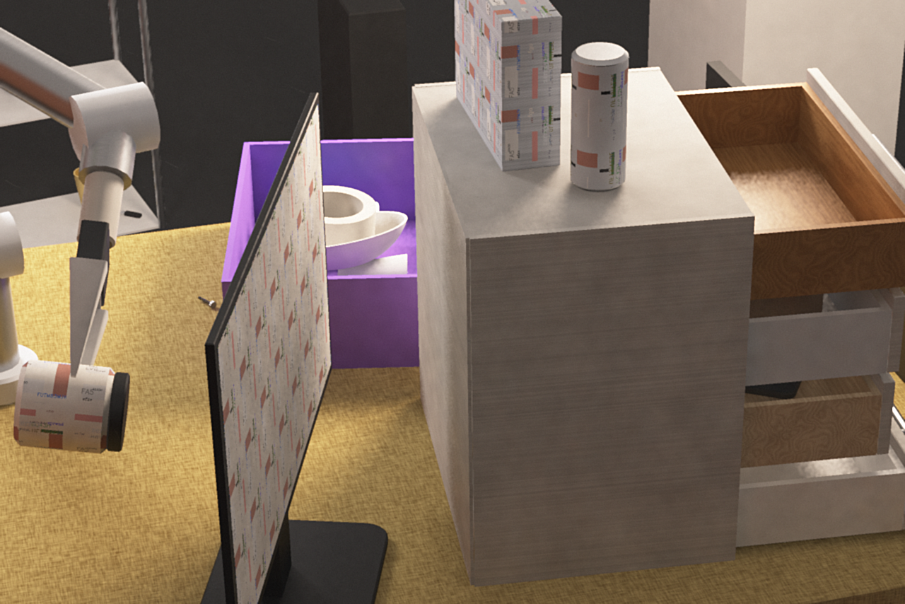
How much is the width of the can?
Looks like 0.05 meters.
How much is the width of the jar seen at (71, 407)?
Looks like 0.07 meters.
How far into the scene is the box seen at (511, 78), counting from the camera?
Around 1.97 meters.
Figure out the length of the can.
My estimate is 0.14 meters.
